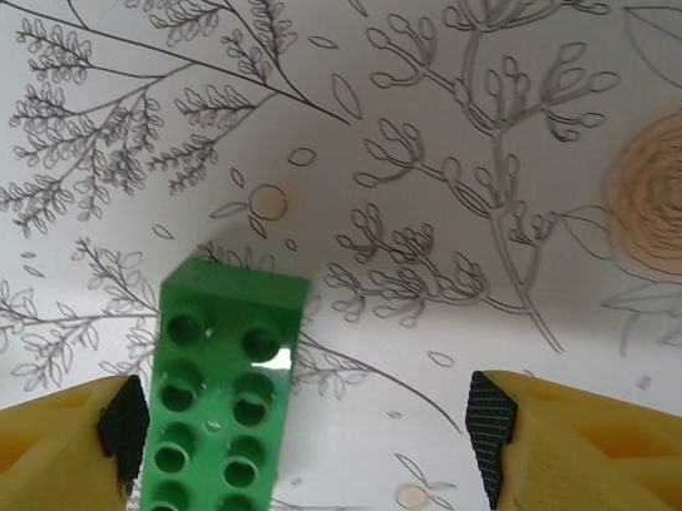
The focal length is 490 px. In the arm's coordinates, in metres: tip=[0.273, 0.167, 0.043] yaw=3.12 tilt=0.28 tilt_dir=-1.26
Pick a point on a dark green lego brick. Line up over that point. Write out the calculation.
Dark green lego brick: pixel (230, 326)
Where the gripper would land: (318, 328)
Gap right in the image ≈ -0.017 m
Gap up in the image ≈ 0.009 m
Image right, in the arm's axes = (cos(yaw), sin(yaw)) = (cos(3.12), sin(3.12)) = (-1.000, 0.022)
Image up, in the arm's axes = (-sin(yaw), cos(yaw)) = (-0.022, -1.000)
Move = gap right × image right + gap up × image up = -0.017 × (-1.000, 0.022) + 0.009 × (-0.022, -1.000) = (0.017, -0.009) m
New position = tip + move = (0.273, 0.167) + (0.017, -0.009) = (0.290, 0.158) m
Distance to move = √(0.017² + (-0.009)²) = 0.019 m
Lined up before moving (within 0.02 m)? 0.019 < 0.02, so yes
